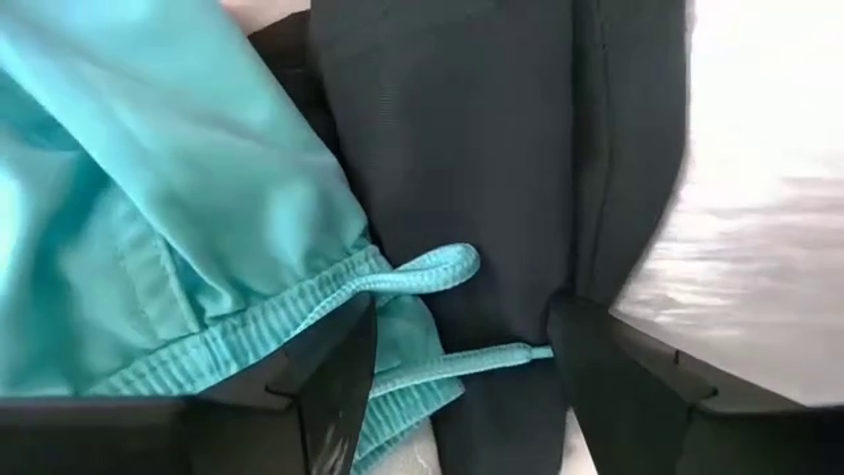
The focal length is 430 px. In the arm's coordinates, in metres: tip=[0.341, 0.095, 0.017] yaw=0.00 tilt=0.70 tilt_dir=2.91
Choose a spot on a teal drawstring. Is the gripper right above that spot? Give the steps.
Teal drawstring: pixel (422, 284)
Where the gripper would land: (474, 308)
Offset right in the picture ≈ -0.006 m
Offset up in the picture ≈ 0.009 m
Picture right, in the arm's axes = (cos(yaw), sin(yaw)) = (cos(0.00), sin(0.00)) = (1.000, 0.000)
Picture up, in the arm's axes = (-sin(yaw), cos(yaw)) = (0.000, 1.000)
Move = offset right × picture right + offset up × picture up = -0.006 × (1.000, 0.000) + 0.009 × (0.000, 1.000) = (-0.006, 0.009) m
New position = tip + move = (0.341, 0.095) + (-0.006, 0.009) = (0.335, 0.104) m
Length of the move = √((-0.006)² + 0.009²) = 0.011 m
Lined up (within 0.02 m)? 0.011 < 0.02, so yes
